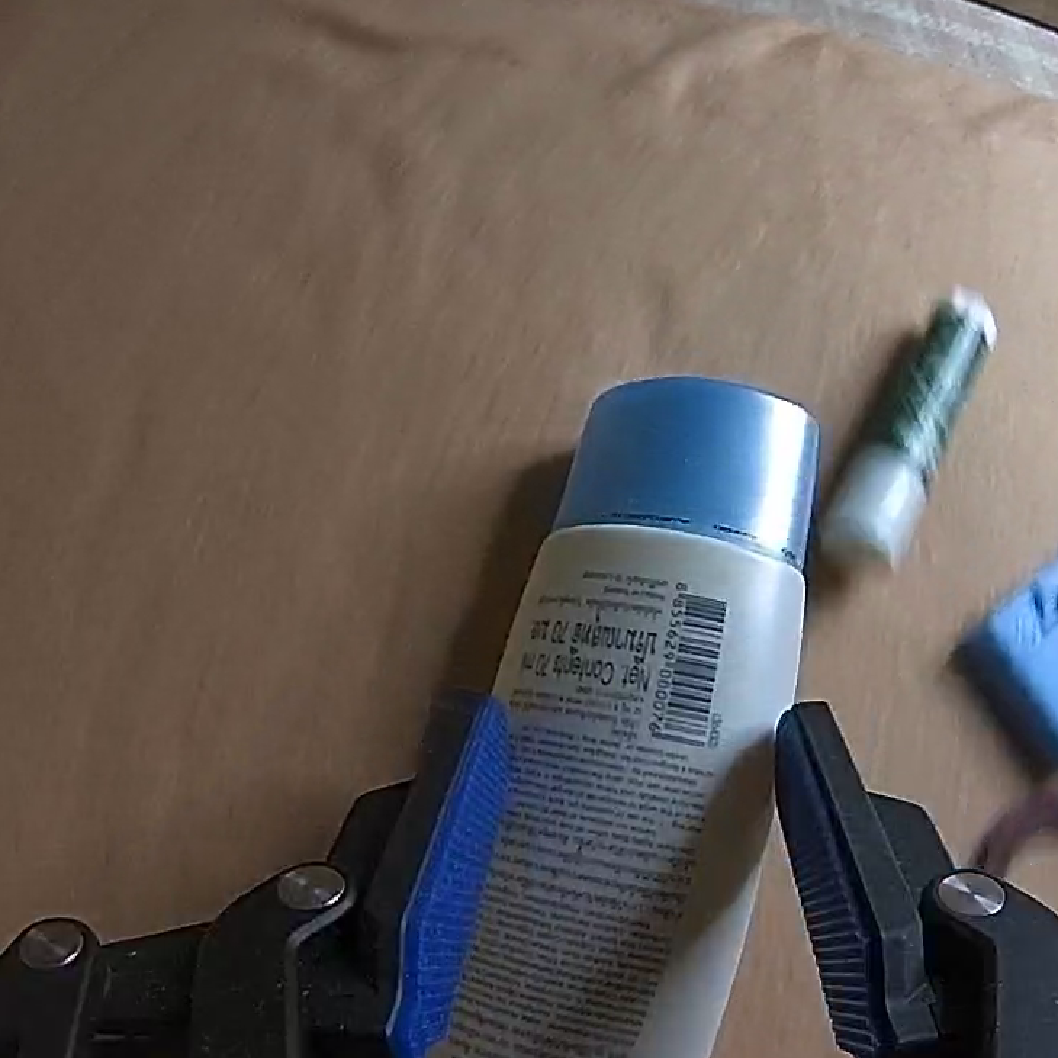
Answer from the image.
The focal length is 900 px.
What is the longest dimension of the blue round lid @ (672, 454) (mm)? roughly 41 mm
